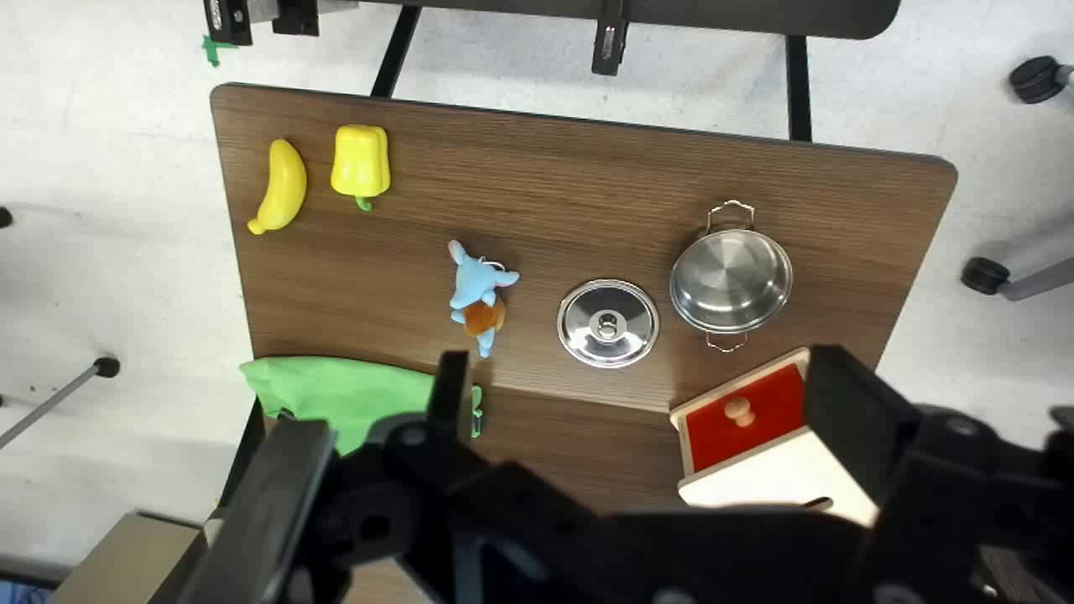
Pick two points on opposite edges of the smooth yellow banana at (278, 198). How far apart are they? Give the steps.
Actual span ≈ 8.1 cm
Endpoints: (270, 229), (294, 147)
Apparent span = sqrt((294 - 270)^2 + (229 - 147)^2) = 85 px
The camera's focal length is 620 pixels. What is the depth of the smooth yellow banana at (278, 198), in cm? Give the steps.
Depth = focal length * actual span / apparent span = 620 * 8.1 / 85 = 59.1 cm
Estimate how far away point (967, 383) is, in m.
1.33
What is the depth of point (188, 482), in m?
1.88
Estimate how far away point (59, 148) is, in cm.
137.4
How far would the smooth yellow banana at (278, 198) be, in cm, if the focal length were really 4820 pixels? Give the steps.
Depth = focal length * actual span / apparent span = 4820 * 8.1 / 85 = 459.3 cm
